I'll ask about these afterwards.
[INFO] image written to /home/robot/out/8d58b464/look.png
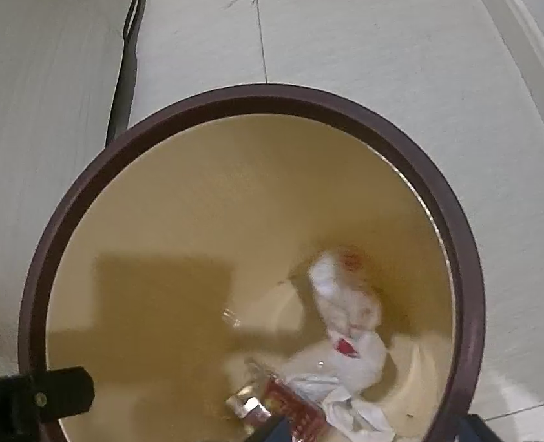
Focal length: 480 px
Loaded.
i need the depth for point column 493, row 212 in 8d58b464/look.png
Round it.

45 centimetres

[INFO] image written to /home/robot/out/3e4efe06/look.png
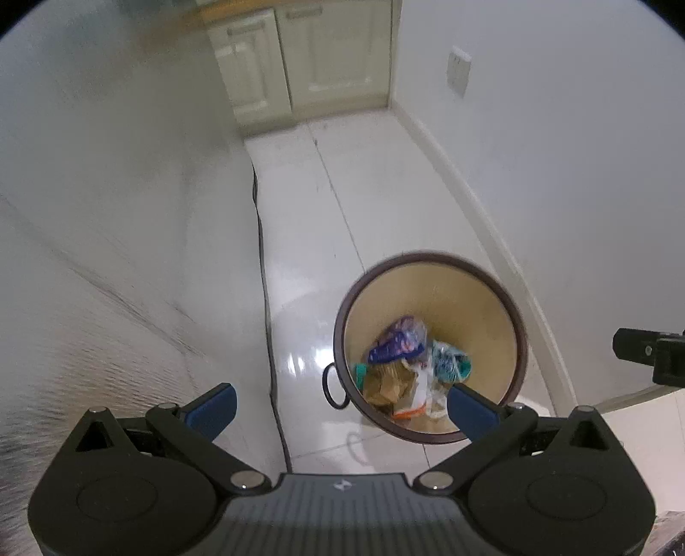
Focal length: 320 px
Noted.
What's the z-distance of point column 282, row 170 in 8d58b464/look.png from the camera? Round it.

30 centimetres

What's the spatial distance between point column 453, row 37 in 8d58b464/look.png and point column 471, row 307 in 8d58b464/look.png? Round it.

49 centimetres

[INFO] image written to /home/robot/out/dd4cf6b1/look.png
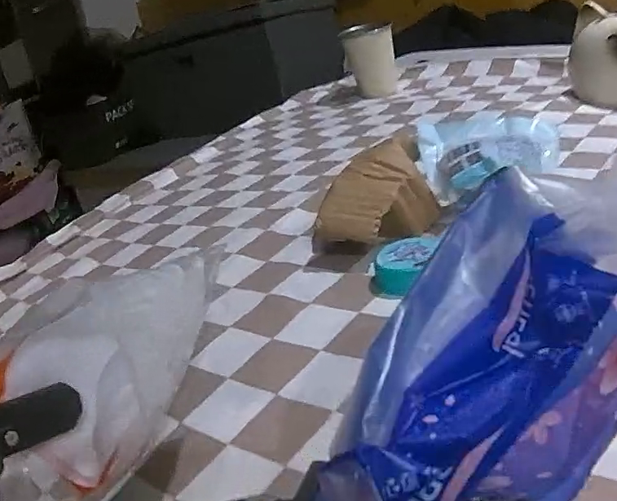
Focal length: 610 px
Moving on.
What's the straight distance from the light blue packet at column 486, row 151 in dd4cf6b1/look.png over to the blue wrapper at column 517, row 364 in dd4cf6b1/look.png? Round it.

31 centimetres

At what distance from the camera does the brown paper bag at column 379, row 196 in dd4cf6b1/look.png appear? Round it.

42 centimetres

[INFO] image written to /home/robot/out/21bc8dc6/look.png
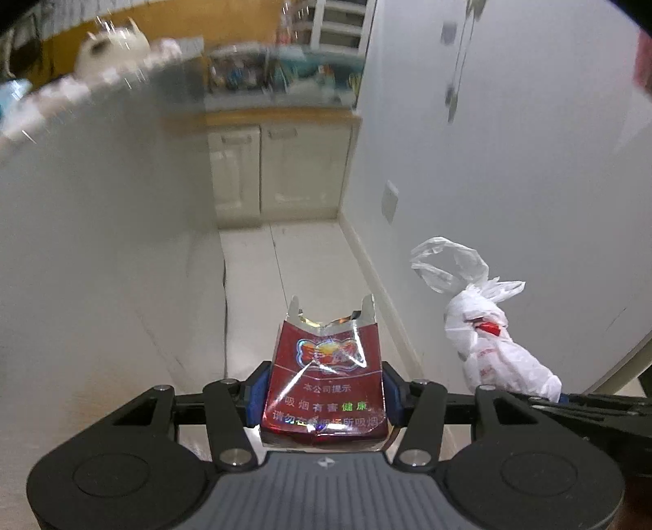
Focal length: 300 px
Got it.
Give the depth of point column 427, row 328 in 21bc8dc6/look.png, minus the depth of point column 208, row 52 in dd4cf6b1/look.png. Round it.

-103 centimetres

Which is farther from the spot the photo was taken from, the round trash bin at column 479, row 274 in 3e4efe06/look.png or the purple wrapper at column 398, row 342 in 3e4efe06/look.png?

the purple wrapper

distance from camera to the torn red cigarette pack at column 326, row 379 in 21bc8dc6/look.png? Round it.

13 centimetres

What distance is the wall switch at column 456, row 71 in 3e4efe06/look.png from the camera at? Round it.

56 centimetres

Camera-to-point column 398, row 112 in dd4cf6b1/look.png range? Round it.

77 centimetres

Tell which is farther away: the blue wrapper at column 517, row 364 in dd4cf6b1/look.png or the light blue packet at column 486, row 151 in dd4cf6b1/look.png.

the light blue packet

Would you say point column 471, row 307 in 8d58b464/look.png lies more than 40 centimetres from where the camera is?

no

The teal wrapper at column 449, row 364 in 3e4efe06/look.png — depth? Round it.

52 centimetres

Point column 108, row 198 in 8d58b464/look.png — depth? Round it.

28 centimetres

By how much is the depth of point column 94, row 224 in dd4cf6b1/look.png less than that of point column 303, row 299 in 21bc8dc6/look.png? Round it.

35 centimetres

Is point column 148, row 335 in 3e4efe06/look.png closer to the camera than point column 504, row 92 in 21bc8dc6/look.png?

yes

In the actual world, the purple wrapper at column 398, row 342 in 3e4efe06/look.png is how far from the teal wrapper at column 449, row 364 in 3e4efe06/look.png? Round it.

10 centimetres

